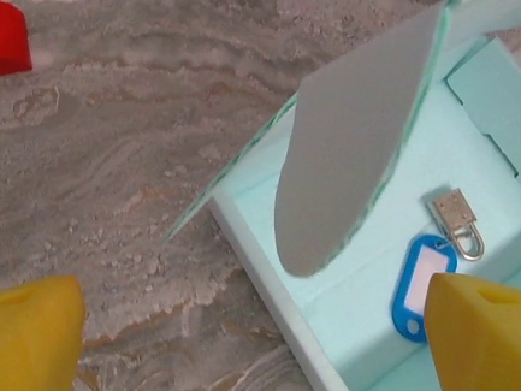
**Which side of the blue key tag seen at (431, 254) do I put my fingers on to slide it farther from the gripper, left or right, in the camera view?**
Left.

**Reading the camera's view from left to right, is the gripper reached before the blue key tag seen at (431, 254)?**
Yes.

